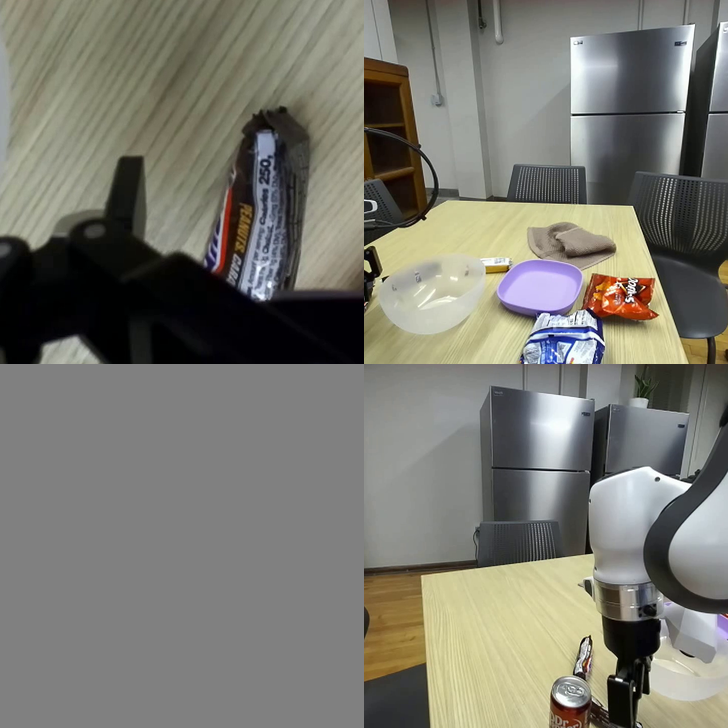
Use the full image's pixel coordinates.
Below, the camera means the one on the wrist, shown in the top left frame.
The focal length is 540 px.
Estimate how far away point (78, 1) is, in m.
0.203
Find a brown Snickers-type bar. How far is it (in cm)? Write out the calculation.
Location: (261, 217)
Endpoints: (225, 194), (305, 210)
Size in pixels = sqrt((305 - 225)**2 + (210 - 194)**2) = 82 px
True size ~ 2.9 cm
Distance from the camera = focal length * true size / size in pixels = 540 * 2.9 / 82 = 19.1 cm
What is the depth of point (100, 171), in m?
0.215
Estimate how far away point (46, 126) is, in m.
0.212
